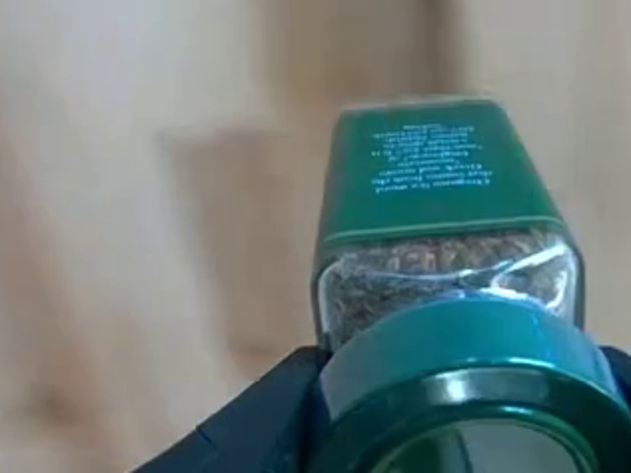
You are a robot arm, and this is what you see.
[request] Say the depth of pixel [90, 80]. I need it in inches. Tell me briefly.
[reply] Looks like 9.8 inches.
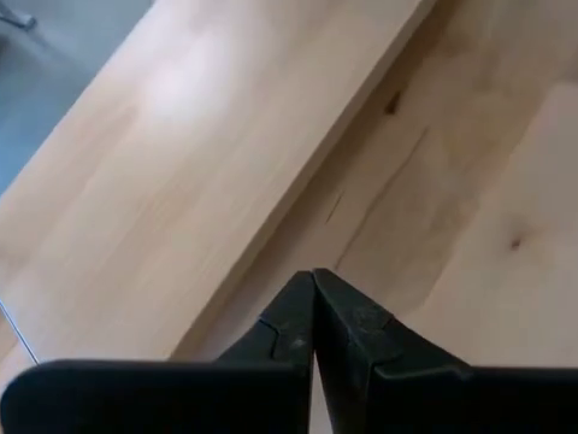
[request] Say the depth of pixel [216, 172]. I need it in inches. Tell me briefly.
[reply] Looks like 8.0 inches.
